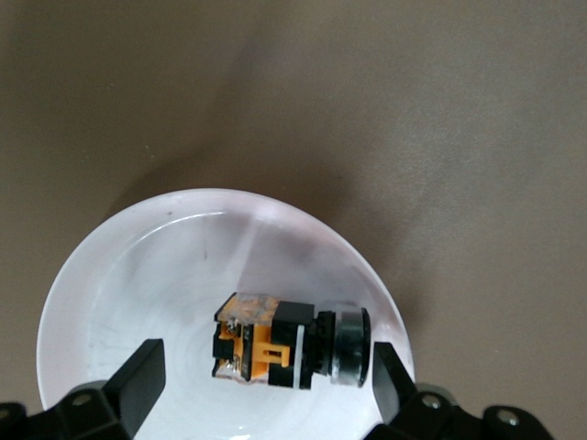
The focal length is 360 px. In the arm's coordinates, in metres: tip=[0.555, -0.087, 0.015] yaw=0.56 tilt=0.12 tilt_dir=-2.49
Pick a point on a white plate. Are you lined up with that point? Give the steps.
White plate: at (153, 272)
Where the gripper would land: (272, 350)
Offset right in the image ≈ -0.067 m
Offset up in the image ≈ 0.029 m
Image right, in the arm's axes = (cos(yaw), sin(yaw)) = (cos(0.56), sin(0.56)) = (0.847, 0.531)
Image up, in the arm's axes = (-sin(yaw), cos(yaw)) = (-0.531, 0.847)
Move = offset right × image right + offset up × image up = -0.067 × (0.847, 0.531) + 0.029 × (-0.531, 0.847) = (-0.072, -0.011) m
New position = tip + move = (0.555, -0.087) + (-0.072, -0.011) = (0.483, -0.098) m
Distance to move = √((-0.072)² + (-0.011)²) = 0.073 m
Lined up (within 0.02 m)? 0.073 ≥ 0.02, so no
